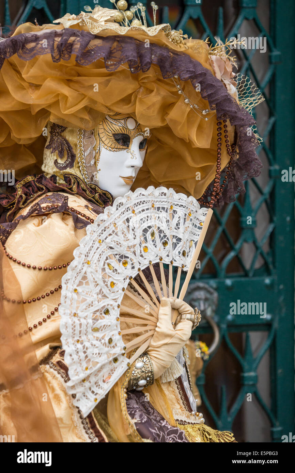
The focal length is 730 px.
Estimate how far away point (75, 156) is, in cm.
149.3
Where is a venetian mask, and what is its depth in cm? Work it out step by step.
Location: (120, 153)
Endpoints: (114, 197), (124, 115)
Size in pixels = √((124 − 114)² + (197 − 115)²) = 83 px
Real size ≈ 17.0 cm
Depth = focal length × real size / size in pixels = 730 × 17.0 / 83 = 149.5 cm
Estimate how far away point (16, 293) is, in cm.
133.2
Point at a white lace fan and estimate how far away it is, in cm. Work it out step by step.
Location: (111, 276)
Endpoints: (70, 393), (170, 189)
Size in pixels = √((170 − 70)² + (393 − 189)²) = 227 px
Real size ≈ 42.3 cm
Depth = focal length × real size / size in pixels = 730 × 42.3 / 227 = 136.0 cm
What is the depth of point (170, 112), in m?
1.48
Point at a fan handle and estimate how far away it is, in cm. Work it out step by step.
Location: (193, 259)
Endpoints: (173, 321), (211, 208)
Size in pixels = √((211 − 173)² + (321 − 208)²) = 119 px
Real size ≈ 24.1 cm
Depth = focal length × real size / size in pixels = 730 × 24.1 / 119 = 147.8 cm
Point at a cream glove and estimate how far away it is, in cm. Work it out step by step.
Location: (169, 335)
Endpoints: (155, 379), (179, 299)
Size in pixels = √((179 − 155)² + (379 − 299)²) = 84 px
Real size ≈ 16.2 cm
Depth = focal length × real size / size in pixels = 730 × 16.2 / 84 = 140.8 cm
